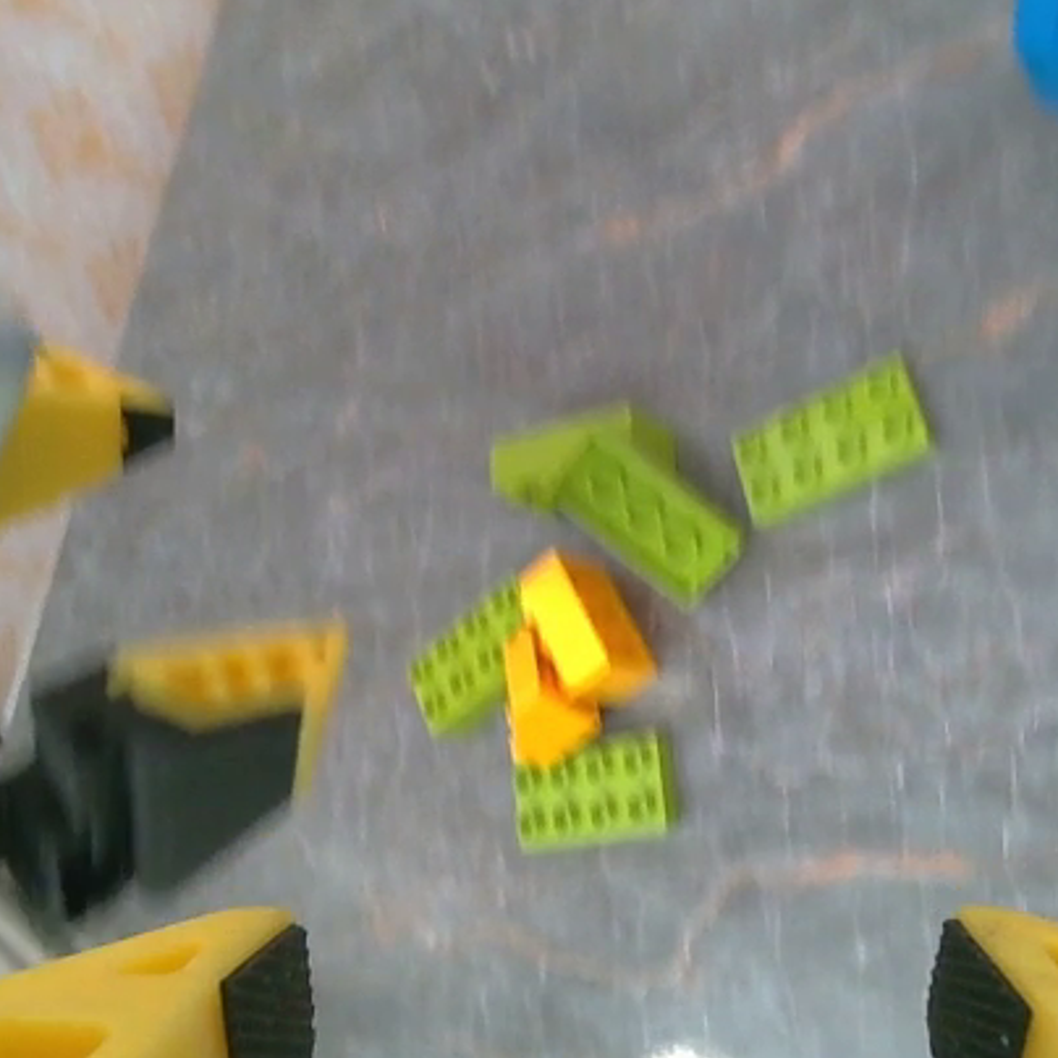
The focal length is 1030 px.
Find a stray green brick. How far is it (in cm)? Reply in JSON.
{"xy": [642, 511], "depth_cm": 35.3}
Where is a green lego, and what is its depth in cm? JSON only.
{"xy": [532, 459], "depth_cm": 37.7}
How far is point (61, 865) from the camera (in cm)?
19.9
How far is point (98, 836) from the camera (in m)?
0.196
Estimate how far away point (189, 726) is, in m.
0.195
